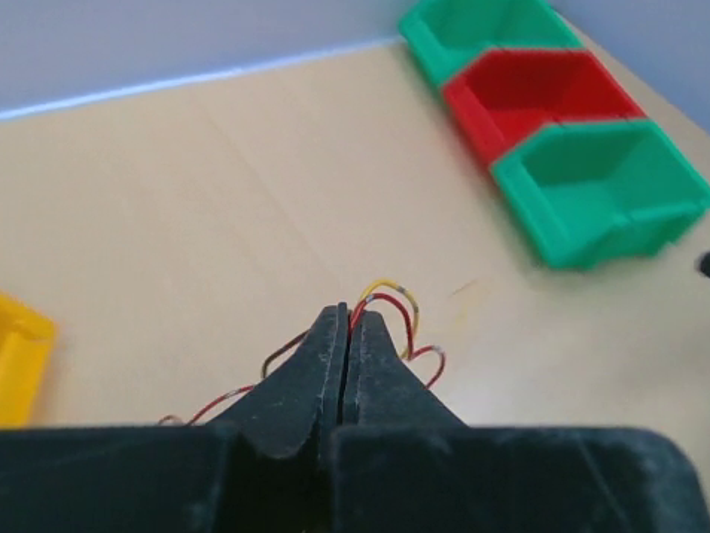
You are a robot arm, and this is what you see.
<question>Please determine whether the surface at (365, 459) is closer to the camera than the surface at (380, 109).</question>
<answer>yes</answer>
<question>How far is the surface at (648, 103) from where the picture was taken? Reply in plain English.</question>
<answer>The surface at (648, 103) sits 30.2 inches from the camera.</answer>
<question>Which is at less depth: the surface at (75, 423) or the surface at (624, 393)? Reply in plain English.</question>
<answer>Weighing the surface at (75, 423) against the surface at (624, 393) for camera distance, the nearer is the surface at (75, 423).</answer>
<question>The surface at (12, 414) — depth? Reply in plain English.</question>
<answer>The camera is separated from the surface at (12, 414) by 12.8 inches.</answer>
